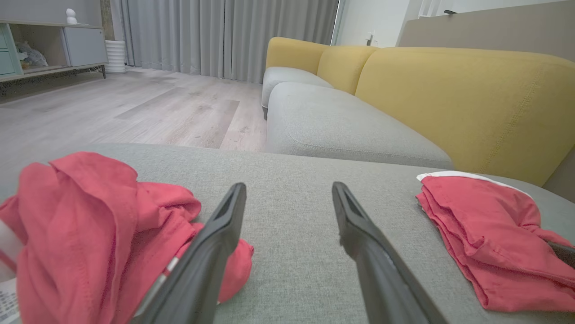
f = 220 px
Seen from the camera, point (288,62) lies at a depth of 256 centimetres.
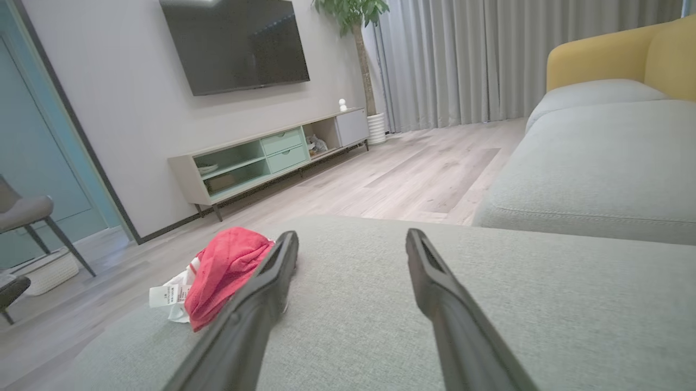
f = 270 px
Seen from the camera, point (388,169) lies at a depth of 220 centimetres.
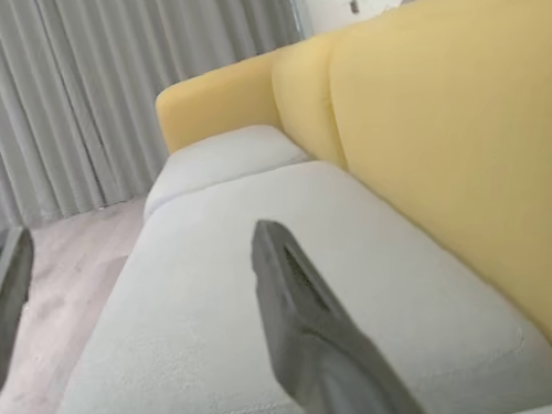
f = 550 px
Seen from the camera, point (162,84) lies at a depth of 351 centimetres.
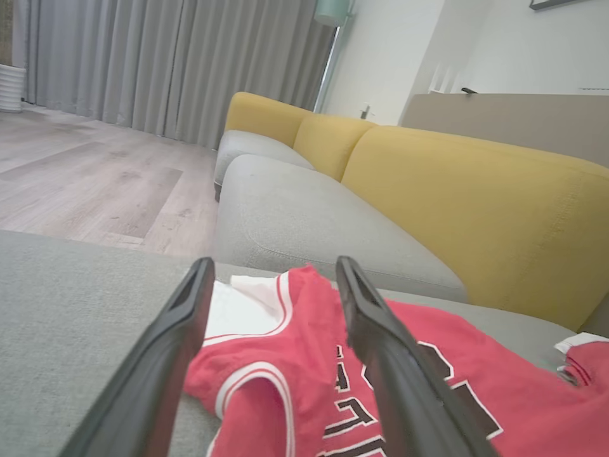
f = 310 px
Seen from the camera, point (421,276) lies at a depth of 70 centimetres.
